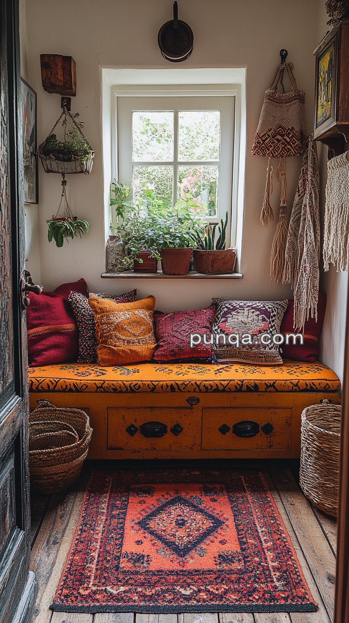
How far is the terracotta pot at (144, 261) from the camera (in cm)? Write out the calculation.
Opposite edges: (133, 262), (157, 262)
Real size ~ 15.8 cm
Apparent size = 157 - 133 = 24 px
Focal length ~ 520 px
Depth = focal length * real size / apparent size = 520 * 15.8 / 24 = 342.3 cm
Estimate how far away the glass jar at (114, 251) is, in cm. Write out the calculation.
Opposite edges: (116, 235), (115, 272)
Real size ~ 24.1 cm
Apparent size = sqrt((116 - 115)**2 + (272 - 235)**2) = 37 px
Depth = focal length * real size / apparent size = 520 * 24.1 / 37 = 338.7 cm
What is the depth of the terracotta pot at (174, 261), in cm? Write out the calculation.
Opposite edges: (160, 261), (190, 261)
Real size ~ 18.8 cm
Apparent size = 190 - 160 = 30 px
Depth = focal length * real size / apparent size = 520 * 18.8 / 30 = 325.9 cm
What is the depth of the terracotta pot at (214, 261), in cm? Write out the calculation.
Opposite edges: (193, 262), (236, 261)
Real size ~ 27.1 cm
Apparent size = sqrt((236 - 193)**2 + (262 - 261)**2) = 43 px
Depth = focal length * real size / apparent size = 520 * 27.1 / 43 = 327.7 cm
